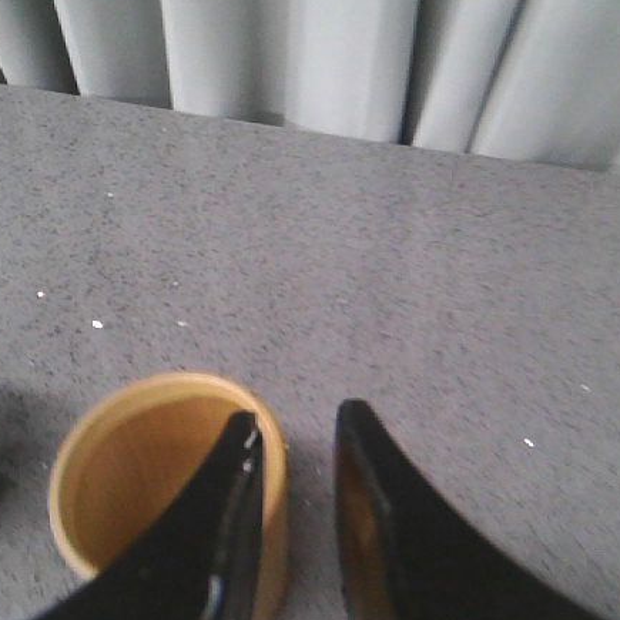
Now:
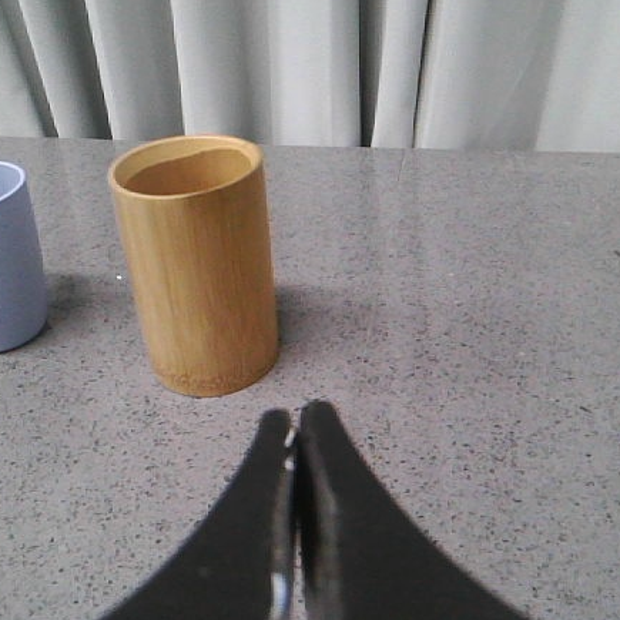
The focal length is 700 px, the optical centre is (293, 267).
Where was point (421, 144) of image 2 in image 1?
[480, 148]
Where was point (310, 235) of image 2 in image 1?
[330, 332]
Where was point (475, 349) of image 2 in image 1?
hidden
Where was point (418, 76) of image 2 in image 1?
[489, 69]
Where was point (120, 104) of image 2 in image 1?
[85, 51]
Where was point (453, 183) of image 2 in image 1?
[518, 237]
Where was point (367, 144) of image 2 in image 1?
[409, 140]
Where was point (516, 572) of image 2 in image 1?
out of view
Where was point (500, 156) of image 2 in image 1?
[581, 183]
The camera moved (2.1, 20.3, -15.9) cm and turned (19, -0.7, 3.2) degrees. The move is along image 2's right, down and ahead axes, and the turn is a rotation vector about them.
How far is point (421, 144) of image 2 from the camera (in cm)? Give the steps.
Same point in image 1: (480, 148)
Lens distortion: small
Without the rotation = (480, 148) rotated by (-19, 0.7, -3.2) degrees = (488, 372)
Shift in y = 372 - 144 = 228 px
Pixels from centre = 372 - 267 = 105 px
Depth = (focal length * move down - pixels from centre * move ahead) / shift = (700 * 20.3 - 105 * (-15.9)) / 228 = (14210 - (-1669.5)) / 228 = 15879.5 / 228 = 69.6 cm
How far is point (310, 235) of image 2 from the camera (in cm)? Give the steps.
Same point in image 1: (330, 332)
Lens distortion: small
Without the rotation = (330, 332) rotated by (-19, 0.7, -3.2) degrees = (353, 580)
Shift in y = 580 - 235 = 345 px
Pixels from centre = 580 - 267 = 313 px
Depth = (focal length * move down - pixels from centre * move ahead) / shift = (700 * 20.3 - 313 * (-15.9)) / 345 = (14210 - (-4976.7)) / 345 = 19186.7 / 345 = 55.6 cm
